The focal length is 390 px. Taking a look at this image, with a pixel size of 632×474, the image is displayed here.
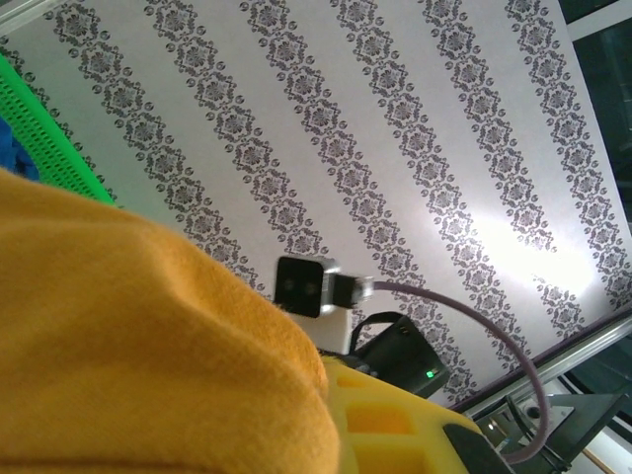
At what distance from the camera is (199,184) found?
66.1 centimetres

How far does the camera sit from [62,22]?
0.59 metres

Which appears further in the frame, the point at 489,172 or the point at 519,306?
the point at 519,306

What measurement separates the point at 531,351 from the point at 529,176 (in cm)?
37.0

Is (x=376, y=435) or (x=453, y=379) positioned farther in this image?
(x=453, y=379)

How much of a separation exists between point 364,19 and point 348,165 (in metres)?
0.24

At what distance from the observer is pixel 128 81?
0.61 meters

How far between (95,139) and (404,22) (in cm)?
54.8

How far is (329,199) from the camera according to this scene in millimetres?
695

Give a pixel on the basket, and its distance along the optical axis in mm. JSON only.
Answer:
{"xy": [49, 127], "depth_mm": 575}

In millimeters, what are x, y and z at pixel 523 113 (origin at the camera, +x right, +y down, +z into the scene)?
(393, -233, 706)

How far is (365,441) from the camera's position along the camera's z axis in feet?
0.20

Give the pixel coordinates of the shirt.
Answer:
(128, 346)

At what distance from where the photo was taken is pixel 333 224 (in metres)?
0.70

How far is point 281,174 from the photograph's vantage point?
2.215 ft

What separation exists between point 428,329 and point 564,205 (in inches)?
14.19

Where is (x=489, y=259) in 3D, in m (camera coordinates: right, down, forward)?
(0.353, 0.037, 0.760)

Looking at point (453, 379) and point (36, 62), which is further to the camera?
point (453, 379)

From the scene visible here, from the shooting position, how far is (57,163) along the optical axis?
23.23 inches
